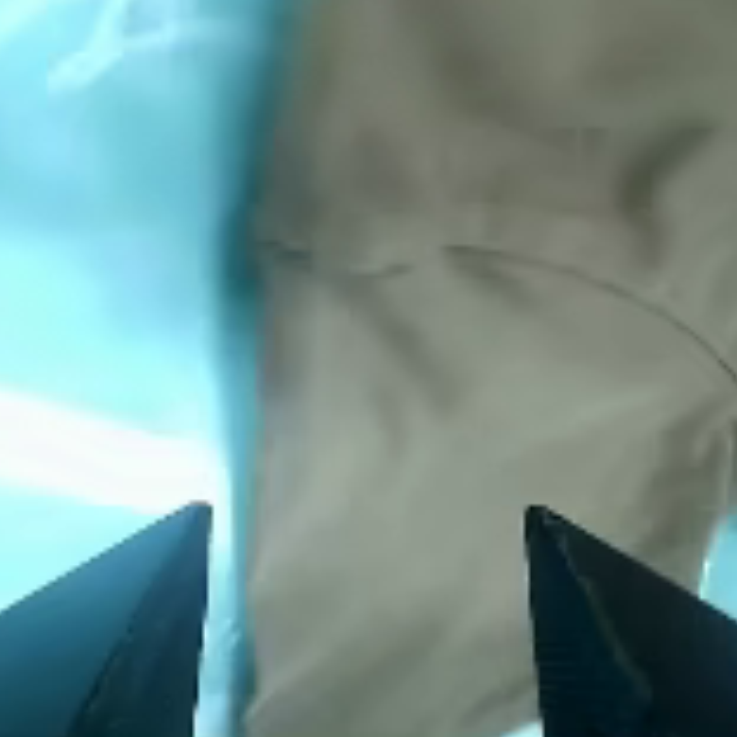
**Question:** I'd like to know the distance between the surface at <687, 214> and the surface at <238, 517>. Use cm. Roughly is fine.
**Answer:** 12 cm.

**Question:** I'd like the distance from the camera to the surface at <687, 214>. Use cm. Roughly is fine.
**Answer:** 26 cm.

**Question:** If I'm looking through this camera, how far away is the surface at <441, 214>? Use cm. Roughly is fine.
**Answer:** 22 cm.

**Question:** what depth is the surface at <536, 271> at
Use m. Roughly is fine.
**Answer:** 0.24 m.

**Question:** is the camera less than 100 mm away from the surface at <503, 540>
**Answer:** No.

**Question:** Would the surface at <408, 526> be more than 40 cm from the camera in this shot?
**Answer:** No.

